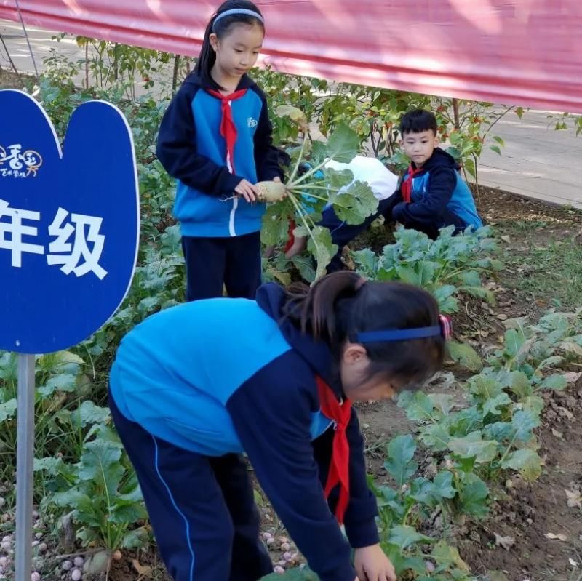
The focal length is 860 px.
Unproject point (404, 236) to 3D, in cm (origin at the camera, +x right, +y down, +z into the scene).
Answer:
(55, -26, 417)

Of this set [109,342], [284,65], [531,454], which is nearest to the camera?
[531,454]

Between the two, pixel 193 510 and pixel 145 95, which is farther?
pixel 145 95

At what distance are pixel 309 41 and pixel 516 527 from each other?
2373mm

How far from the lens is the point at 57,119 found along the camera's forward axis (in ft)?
21.0

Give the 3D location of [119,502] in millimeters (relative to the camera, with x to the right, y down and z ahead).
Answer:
(-454, 561, 2273)

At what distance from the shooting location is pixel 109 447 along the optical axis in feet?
7.81

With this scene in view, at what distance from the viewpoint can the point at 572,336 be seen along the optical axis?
12.3ft

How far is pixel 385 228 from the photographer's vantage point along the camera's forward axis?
5.31 metres

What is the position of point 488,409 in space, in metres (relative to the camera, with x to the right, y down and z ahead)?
(0.66, 0.40, 2.85)

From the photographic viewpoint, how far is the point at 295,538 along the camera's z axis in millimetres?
1676

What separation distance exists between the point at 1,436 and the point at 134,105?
4.30 meters

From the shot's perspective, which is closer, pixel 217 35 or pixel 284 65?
pixel 217 35

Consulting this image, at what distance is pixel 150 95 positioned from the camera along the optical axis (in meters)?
6.92

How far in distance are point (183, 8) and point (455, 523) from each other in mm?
3047

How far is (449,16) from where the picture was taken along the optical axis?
337 cm

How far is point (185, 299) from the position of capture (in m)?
3.59

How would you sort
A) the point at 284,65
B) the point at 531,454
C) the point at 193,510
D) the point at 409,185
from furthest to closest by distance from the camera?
1. the point at 409,185
2. the point at 284,65
3. the point at 531,454
4. the point at 193,510

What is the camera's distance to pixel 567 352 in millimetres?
3564

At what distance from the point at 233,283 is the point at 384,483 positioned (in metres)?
1.01

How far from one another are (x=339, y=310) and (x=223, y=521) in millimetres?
603

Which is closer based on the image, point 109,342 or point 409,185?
point 109,342

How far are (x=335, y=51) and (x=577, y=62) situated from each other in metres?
1.15
